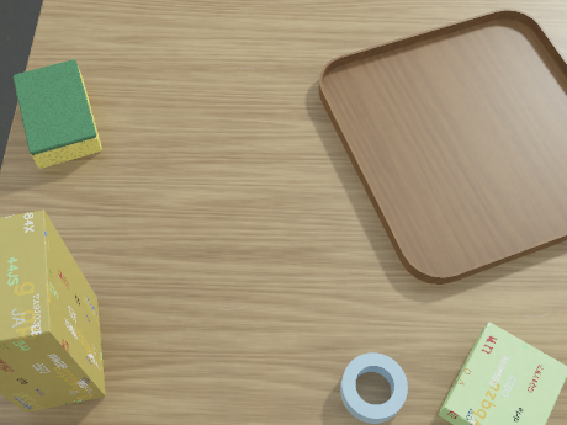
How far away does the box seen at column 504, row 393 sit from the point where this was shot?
Around 23.2 inches.
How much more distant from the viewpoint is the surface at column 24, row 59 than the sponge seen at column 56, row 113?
Around 42.7 inches.
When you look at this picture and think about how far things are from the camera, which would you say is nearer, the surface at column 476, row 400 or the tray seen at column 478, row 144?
The surface at column 476, row 400.
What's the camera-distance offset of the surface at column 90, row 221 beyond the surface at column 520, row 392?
Around 3.9 inches.
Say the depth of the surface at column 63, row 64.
Around 28.8 inches.
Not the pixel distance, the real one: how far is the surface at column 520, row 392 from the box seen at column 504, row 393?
Around 0.5 inches.
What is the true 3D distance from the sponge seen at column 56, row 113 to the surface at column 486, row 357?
Around 17.9 inches.
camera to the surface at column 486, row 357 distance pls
Around 23.7 inches.
